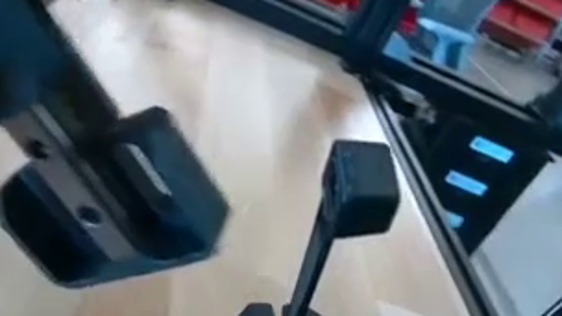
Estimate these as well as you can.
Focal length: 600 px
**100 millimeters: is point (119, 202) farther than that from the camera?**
yes

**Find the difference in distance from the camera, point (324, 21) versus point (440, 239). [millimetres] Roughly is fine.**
271 millimeters

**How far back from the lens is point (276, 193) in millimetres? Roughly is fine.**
300 millimeters

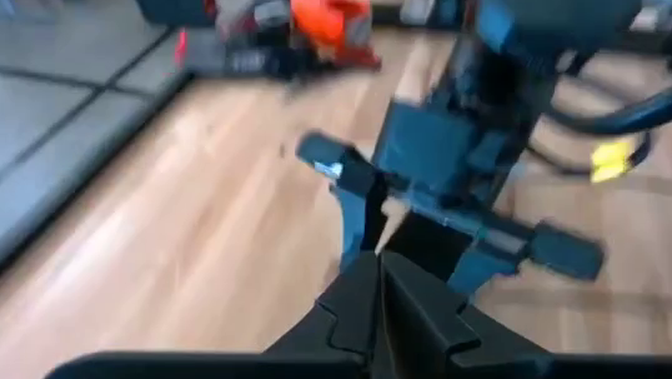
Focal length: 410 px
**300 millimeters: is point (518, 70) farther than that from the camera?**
no

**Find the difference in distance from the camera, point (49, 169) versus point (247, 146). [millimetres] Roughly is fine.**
1398 millimeters

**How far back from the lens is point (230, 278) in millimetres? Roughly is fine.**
406 millimeters

